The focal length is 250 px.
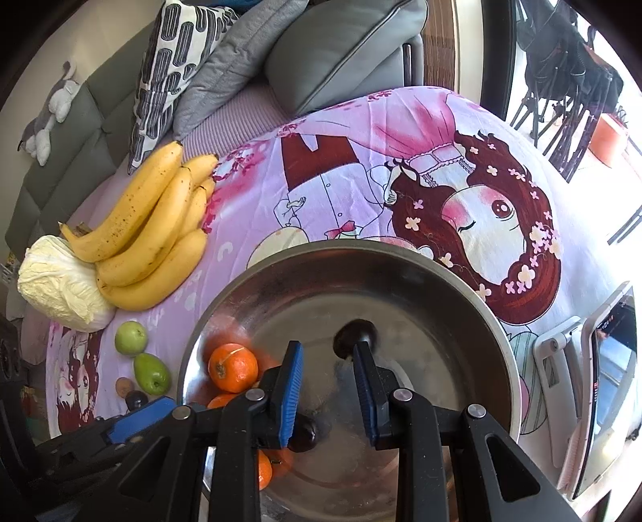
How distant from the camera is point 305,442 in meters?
0.131

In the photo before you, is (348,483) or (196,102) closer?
(348,483)

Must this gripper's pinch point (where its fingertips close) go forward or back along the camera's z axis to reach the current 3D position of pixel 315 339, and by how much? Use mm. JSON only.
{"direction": "forward", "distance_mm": 47}

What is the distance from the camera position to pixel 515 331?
0.134 meters

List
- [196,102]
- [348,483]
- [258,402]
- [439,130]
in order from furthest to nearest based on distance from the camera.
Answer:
1. [196,102]
2. [439,130]
3. [348,483]
4. [258,402]

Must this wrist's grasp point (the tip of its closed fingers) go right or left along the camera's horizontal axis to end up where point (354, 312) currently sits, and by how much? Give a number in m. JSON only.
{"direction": "right", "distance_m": 0.019}

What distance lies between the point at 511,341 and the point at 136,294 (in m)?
0.356

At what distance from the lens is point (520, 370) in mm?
125

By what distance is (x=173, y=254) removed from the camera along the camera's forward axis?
8.83 inches

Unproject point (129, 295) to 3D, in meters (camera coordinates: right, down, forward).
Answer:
(-0.226, 0.014, 0.218)

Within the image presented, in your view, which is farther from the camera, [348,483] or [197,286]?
[197,286]

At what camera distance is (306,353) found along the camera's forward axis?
0.571 feet

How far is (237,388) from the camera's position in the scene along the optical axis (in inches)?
6.04

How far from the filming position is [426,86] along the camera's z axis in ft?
0.908

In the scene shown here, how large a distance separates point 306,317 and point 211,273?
111mm

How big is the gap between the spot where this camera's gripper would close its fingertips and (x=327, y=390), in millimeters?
49

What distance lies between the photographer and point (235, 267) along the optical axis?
21.5 centimetres

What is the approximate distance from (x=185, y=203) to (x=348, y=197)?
16.3cm

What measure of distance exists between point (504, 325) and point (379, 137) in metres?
0.227

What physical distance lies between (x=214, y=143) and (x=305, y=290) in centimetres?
34.4

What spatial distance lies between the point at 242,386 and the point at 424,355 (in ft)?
0.415

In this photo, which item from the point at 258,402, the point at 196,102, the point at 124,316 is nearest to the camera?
the point at 258,402

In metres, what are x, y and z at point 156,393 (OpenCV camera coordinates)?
(-0.158, 0.103, 0.173)

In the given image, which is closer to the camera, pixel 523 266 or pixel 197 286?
pixel 523 266

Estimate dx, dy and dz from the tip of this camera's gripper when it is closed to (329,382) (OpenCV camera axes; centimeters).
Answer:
(0.2, 3.3, 3.3)

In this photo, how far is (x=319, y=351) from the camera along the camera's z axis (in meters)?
0.172

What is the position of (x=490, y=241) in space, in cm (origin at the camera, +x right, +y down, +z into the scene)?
(12.8, -3.3, 15.9)
